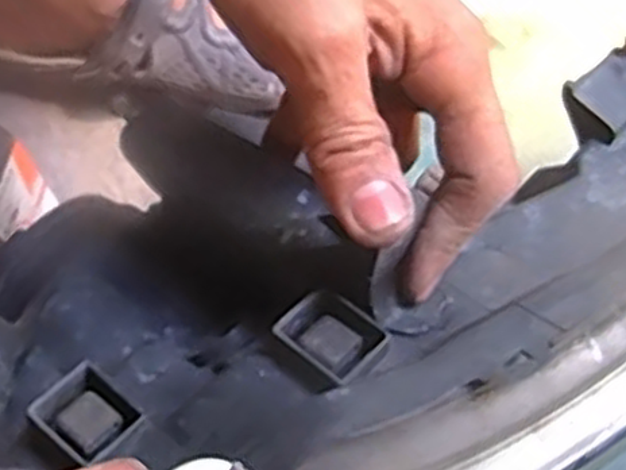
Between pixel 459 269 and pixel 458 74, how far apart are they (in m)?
0.070

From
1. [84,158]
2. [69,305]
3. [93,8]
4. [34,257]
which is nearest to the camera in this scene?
[69,305]

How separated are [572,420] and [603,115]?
116 millimetres

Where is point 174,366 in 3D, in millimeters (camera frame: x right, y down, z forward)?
(-46, 44, 307)

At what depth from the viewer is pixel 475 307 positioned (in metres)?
0.292

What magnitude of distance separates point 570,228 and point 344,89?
0.366 feet

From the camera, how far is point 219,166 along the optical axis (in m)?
0.324

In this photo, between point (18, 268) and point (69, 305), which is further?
point (18, 268)

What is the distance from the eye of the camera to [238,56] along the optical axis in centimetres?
56.2

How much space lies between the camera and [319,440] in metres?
0.256

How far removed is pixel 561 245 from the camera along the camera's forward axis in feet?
1.010

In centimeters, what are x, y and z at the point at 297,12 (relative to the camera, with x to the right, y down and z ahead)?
(-0.4, -5.7, 23.5)

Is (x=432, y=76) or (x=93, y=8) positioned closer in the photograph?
(x=432, y=76)

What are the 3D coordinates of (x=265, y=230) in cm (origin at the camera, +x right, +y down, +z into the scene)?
(-1.6, -0.2, 30.5)

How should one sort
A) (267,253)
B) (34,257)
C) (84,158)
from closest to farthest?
(267,253) → (34,257) → (84,158)

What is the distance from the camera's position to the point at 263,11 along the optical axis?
0.240 m

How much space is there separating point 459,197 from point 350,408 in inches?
2.73

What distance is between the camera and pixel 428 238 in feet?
0.902

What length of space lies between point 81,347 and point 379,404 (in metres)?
0.127

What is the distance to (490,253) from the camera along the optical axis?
1.000 feet

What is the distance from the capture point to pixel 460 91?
261mm

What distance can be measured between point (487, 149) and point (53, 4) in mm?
349

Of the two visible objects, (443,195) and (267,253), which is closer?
(443,195)
